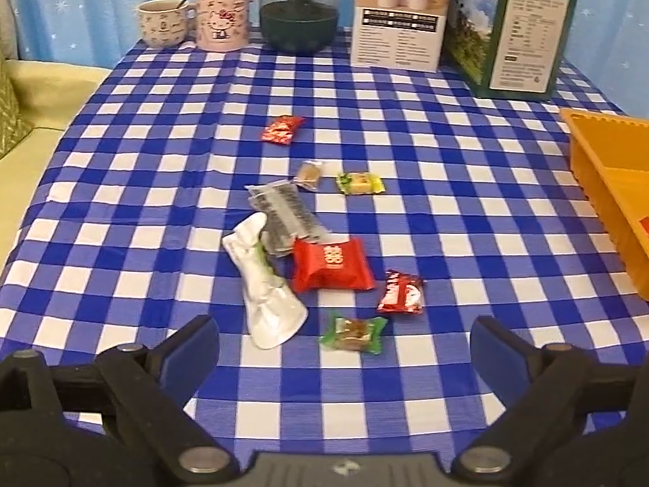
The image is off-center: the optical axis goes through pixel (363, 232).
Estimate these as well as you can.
Express the location of the dark green jar relative to the camera as a 3D vector in centimetres, with the axes being x right, y down, z forward.
=> (-6.9, -28.8, 68.5)
What are the camera-frame x, y, z coordinates of the small red candy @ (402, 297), in centimetres? The axes are x right, y down, z forward.
=> (4.4, 6.9, 35.8)
